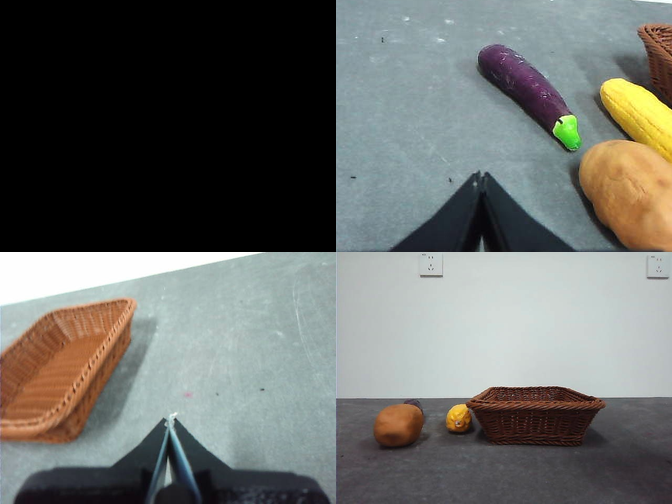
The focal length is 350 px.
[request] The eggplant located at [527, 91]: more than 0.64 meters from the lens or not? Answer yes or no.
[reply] No
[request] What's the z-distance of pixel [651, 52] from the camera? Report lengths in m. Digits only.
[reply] 0.428
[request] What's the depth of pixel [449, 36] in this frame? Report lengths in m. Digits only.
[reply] 0.499
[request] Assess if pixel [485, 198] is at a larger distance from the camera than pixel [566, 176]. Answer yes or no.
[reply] No
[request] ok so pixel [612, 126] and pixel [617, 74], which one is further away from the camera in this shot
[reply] pixel [617, 74]
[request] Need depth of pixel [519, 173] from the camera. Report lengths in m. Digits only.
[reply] 0.298
